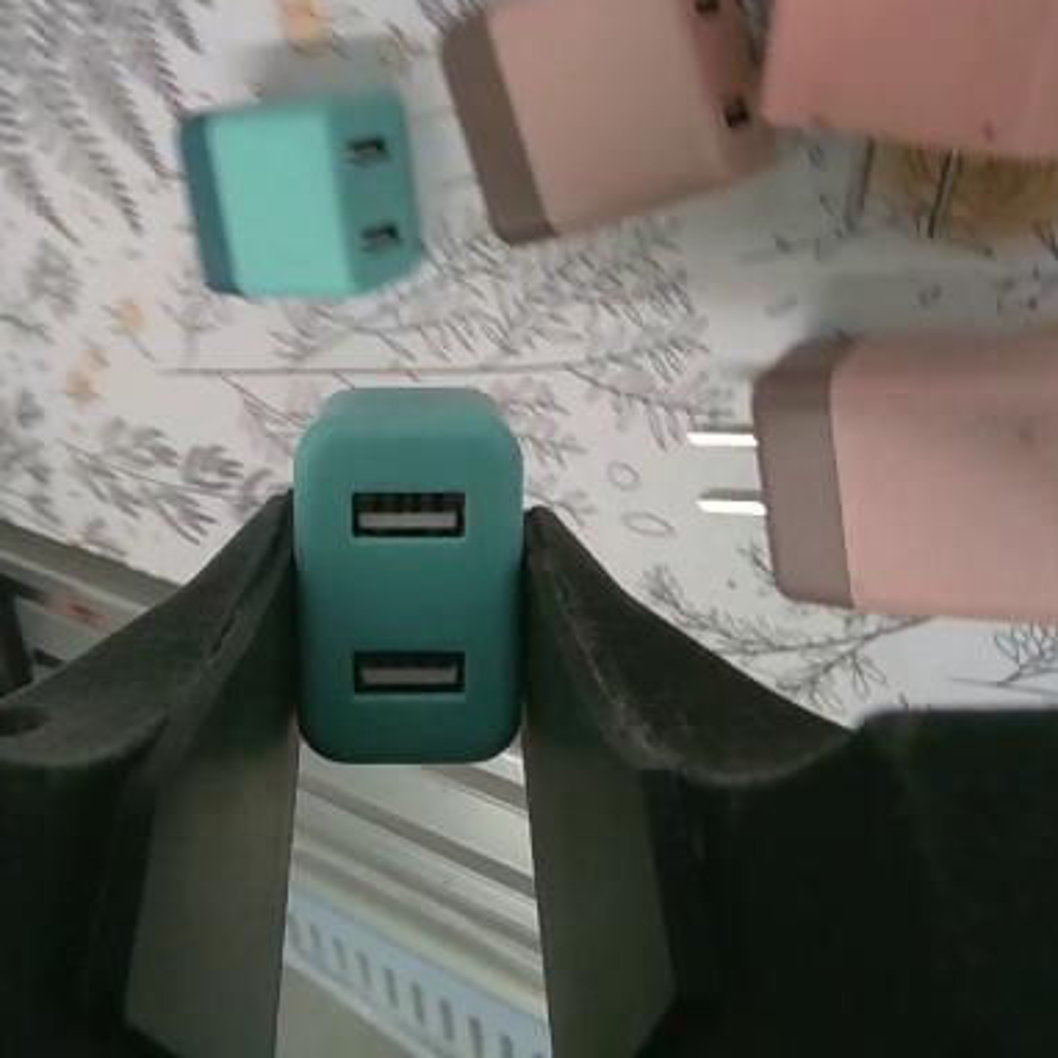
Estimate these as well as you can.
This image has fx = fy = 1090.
Going straight to the brownish-pink plug at column 602, row 87 from the small teal cube plug at column 297, row 200, does the wrist move toward the image's left or right side?
right
Rotate this picture by 180°. Which side is the brownish-pink plug at column 602, row 87 on relative to the small teal cube plug at column 297, row 200, left or right?
left
